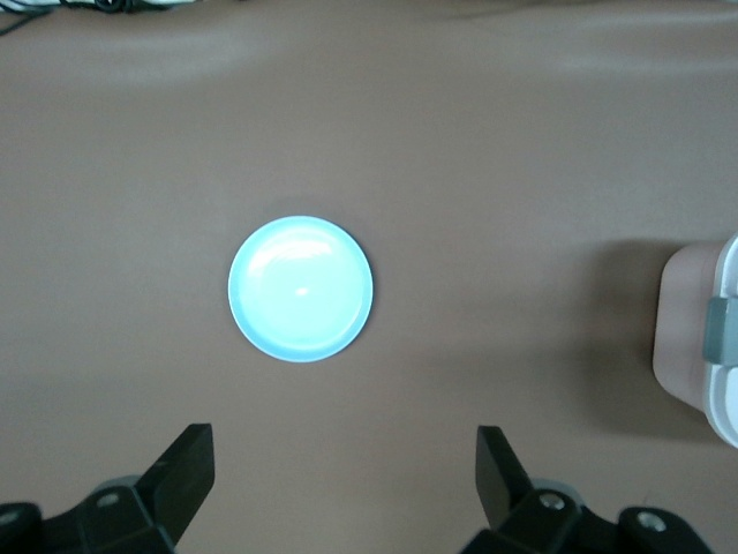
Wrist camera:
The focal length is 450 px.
teleop check: sideways distance from claw to the light blue plate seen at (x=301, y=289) in meters? Roughly is fine. Return JSON. Positive means right.
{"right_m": -0.08}

Distance from the jaw tips to the light blue plate along the approach axis in meters? Roughly is fine. Return JSON.
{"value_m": 0.42}

